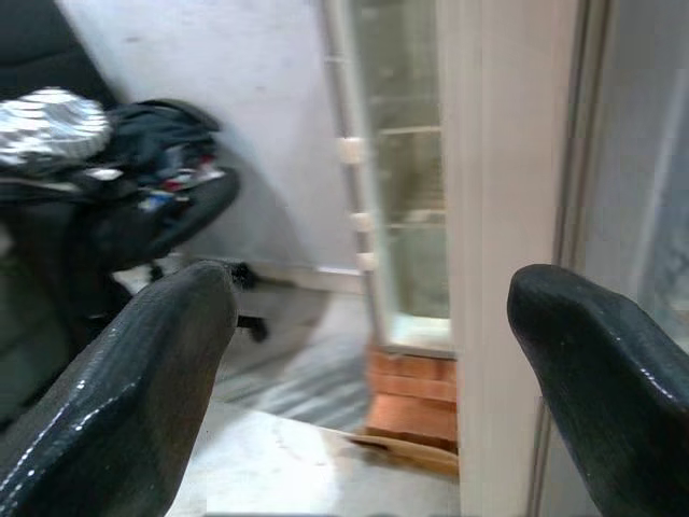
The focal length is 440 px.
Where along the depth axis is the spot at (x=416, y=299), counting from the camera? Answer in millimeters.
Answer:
906 mm
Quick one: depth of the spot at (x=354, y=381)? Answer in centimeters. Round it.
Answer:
111 cm
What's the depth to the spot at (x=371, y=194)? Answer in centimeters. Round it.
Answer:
74 cm
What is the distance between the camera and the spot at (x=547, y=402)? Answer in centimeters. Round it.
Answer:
9 cm
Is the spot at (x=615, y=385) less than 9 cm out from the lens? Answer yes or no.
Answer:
yes
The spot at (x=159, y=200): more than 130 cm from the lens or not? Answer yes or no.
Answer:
no
